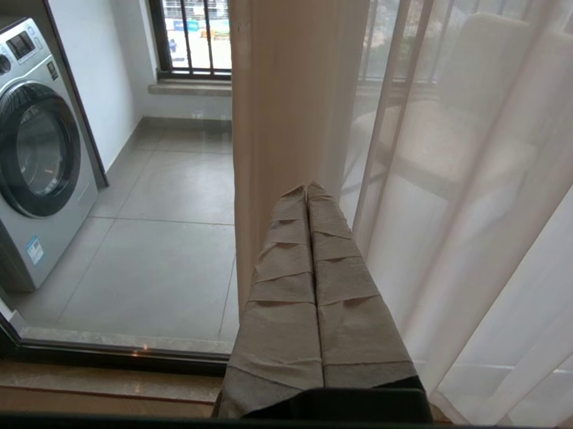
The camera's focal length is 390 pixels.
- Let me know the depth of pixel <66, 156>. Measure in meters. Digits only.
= 1.45
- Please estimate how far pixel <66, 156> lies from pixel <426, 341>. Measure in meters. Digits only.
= 1.40
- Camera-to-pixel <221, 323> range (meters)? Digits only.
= 1.34
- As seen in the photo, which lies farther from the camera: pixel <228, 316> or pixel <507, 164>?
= pixel <228, 316>
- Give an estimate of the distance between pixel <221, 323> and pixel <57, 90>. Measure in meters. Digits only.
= 1.03
